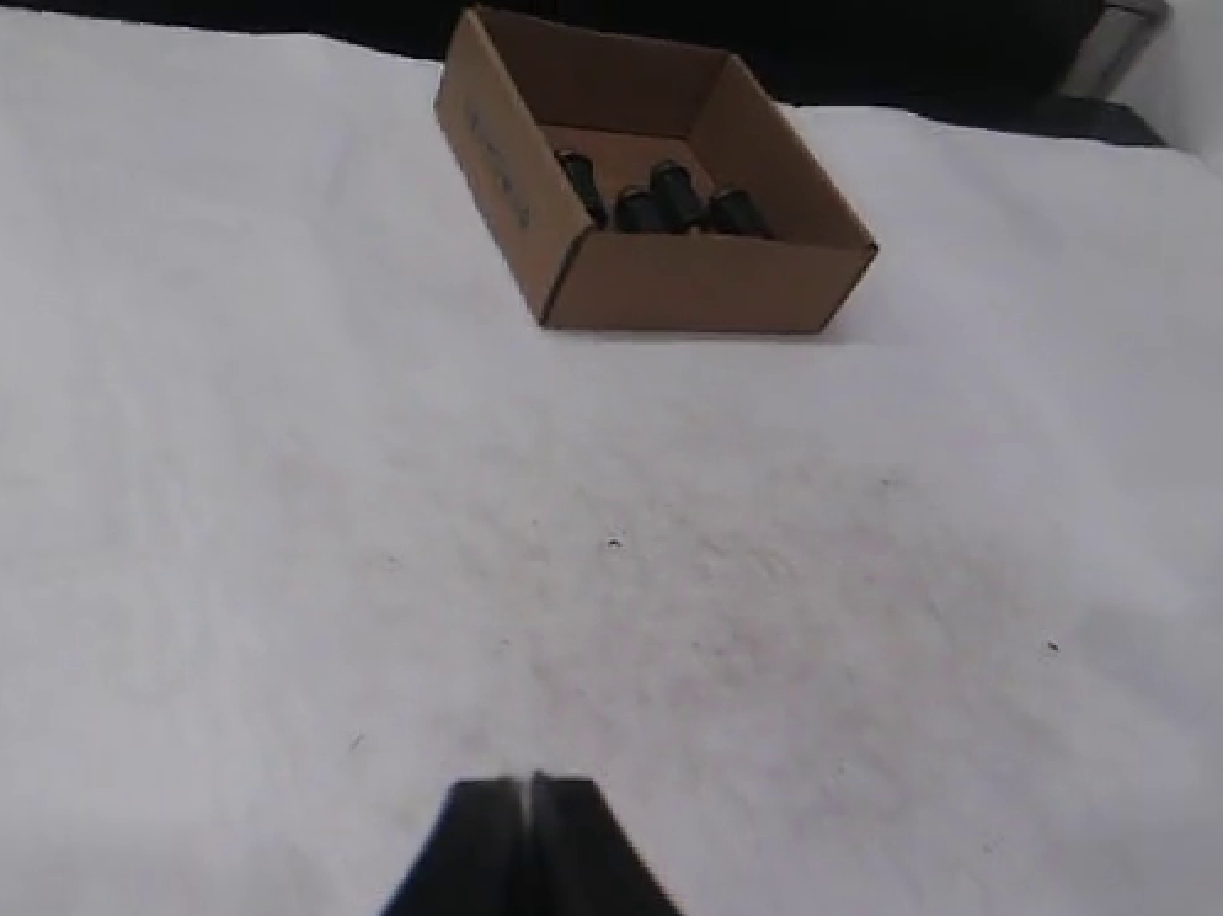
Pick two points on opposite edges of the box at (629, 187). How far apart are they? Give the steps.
Physical size: about 18.4 cm
Edge pixels: (456, 156), (867, 230)
Size in the image = sqrt((867 - 456)^2 + (230 - 156)^2) = 418 px
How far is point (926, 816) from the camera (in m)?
0.394
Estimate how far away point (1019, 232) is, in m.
0.702
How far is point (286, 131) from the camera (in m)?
0.527
